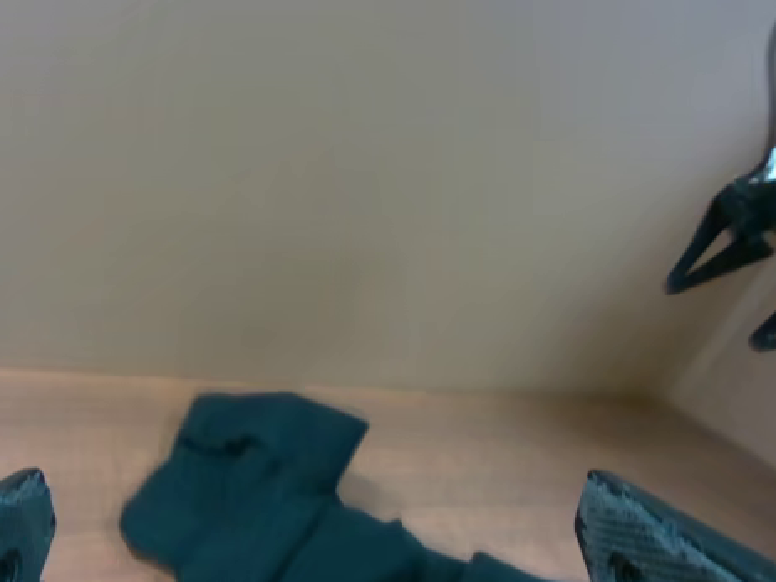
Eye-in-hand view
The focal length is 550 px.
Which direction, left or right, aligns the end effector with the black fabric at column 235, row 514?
left
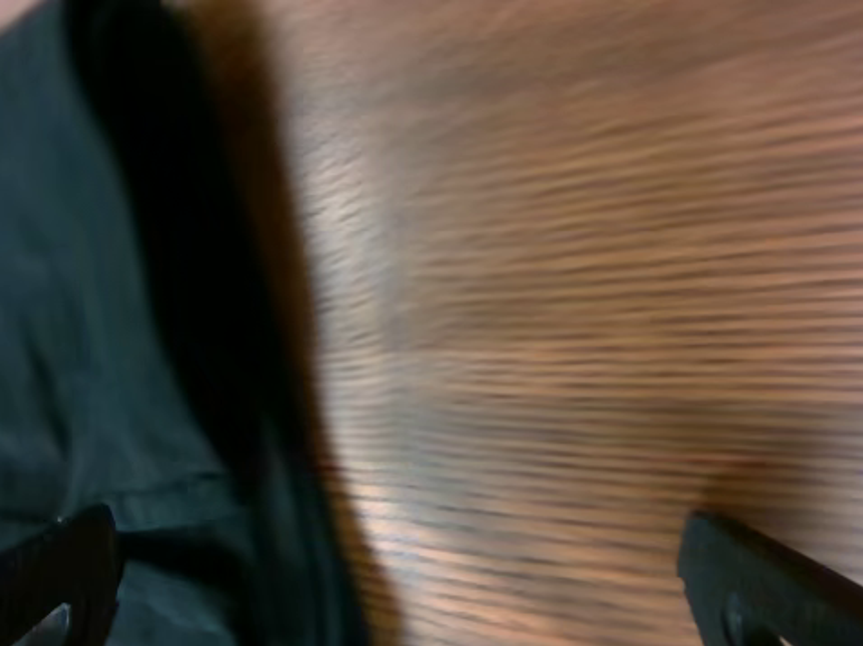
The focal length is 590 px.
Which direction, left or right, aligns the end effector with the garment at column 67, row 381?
left
